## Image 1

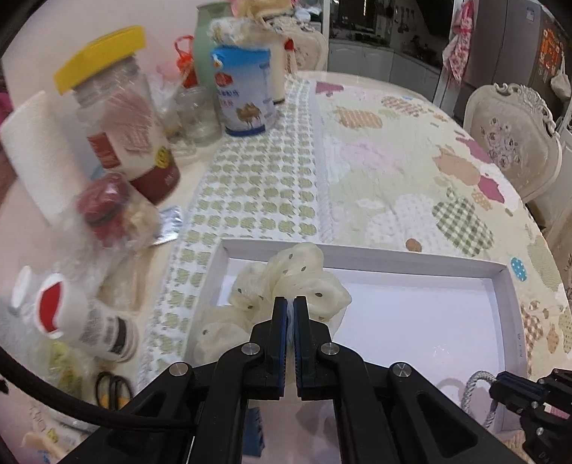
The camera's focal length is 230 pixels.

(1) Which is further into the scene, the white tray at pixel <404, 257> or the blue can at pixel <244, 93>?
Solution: The blue can
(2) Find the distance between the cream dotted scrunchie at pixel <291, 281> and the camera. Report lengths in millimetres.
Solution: 138mm
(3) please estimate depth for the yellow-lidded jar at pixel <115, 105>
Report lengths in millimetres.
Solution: 182mm
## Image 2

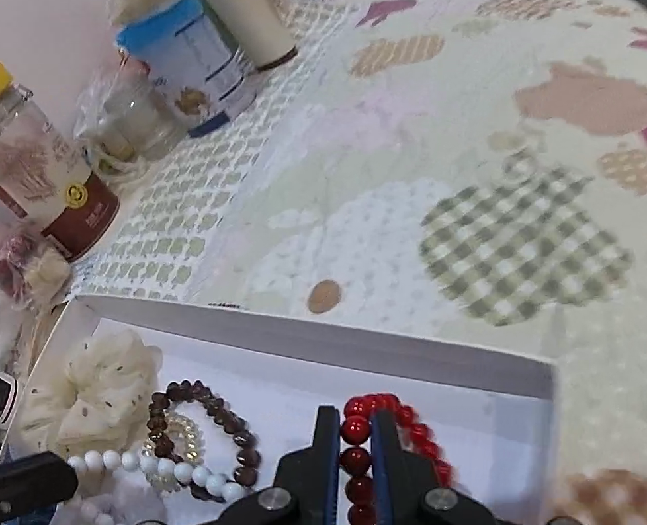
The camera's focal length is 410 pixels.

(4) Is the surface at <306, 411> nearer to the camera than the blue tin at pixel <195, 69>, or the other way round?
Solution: The surface at <306, 411>
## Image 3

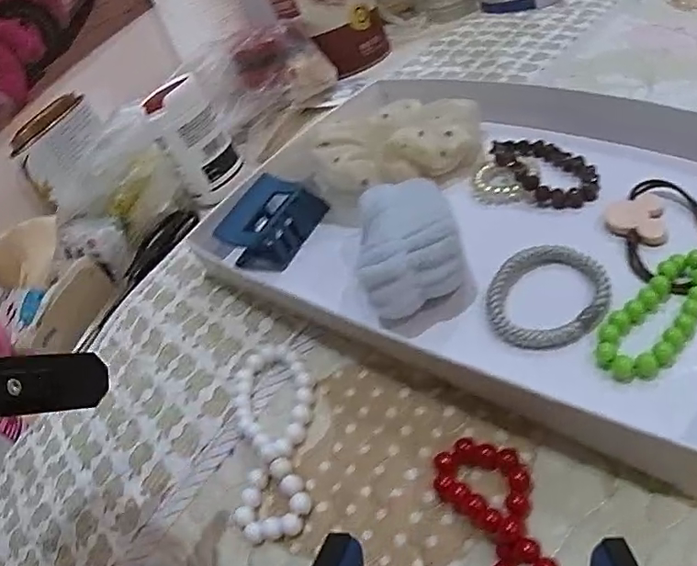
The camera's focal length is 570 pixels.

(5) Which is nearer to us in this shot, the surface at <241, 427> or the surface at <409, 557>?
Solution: The surface at <409, 557>
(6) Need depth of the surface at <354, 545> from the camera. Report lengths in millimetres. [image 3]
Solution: 109mm
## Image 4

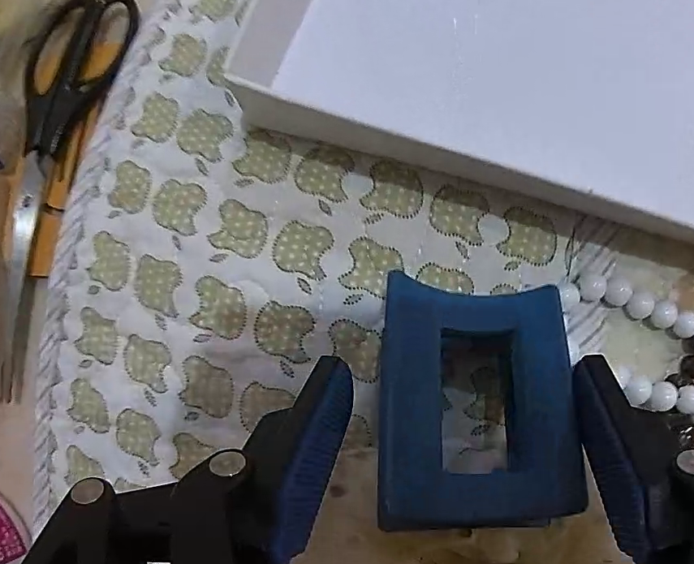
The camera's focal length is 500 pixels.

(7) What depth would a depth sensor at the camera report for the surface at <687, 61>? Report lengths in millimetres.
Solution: 150mm
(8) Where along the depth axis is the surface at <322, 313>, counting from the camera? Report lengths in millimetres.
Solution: 154mm
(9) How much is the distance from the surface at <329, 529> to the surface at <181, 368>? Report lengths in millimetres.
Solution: 68mm
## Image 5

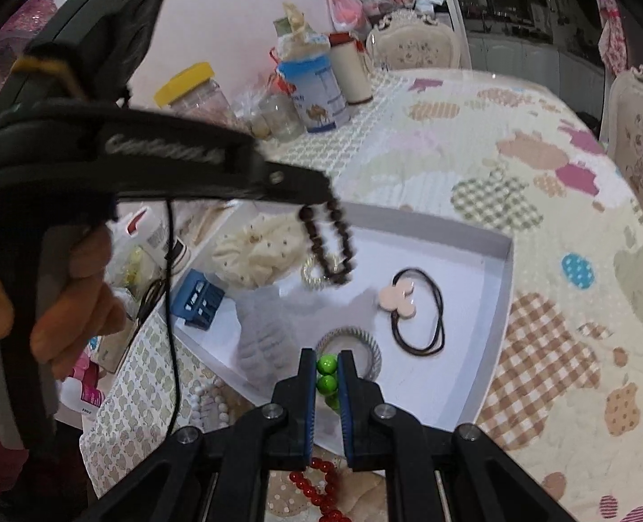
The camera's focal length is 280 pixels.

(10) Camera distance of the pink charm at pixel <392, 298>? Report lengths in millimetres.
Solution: 225mm
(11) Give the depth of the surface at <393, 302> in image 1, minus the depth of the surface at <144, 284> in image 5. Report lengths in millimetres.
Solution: -181mm
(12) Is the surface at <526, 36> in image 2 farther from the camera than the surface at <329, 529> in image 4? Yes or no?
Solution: Yes
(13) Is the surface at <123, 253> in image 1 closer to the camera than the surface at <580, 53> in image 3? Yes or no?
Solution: Yes
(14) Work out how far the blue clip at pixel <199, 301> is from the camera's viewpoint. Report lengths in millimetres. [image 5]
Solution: 277mm
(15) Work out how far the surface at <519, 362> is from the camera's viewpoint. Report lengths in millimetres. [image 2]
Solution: 127mm
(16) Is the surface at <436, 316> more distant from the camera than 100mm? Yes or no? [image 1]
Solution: Yes
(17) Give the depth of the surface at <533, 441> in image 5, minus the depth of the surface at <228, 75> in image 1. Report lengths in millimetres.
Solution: -185mm
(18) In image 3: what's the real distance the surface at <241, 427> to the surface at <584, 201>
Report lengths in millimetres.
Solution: 216mm
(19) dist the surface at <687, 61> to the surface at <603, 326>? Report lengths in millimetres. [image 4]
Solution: 116mm
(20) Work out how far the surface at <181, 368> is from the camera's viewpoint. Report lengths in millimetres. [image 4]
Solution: 156mm
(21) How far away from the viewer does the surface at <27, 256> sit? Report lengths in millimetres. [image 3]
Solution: 415mm
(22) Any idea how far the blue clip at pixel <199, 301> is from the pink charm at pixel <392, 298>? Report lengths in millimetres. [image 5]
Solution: 201mm
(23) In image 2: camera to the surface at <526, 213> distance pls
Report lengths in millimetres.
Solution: 203mm
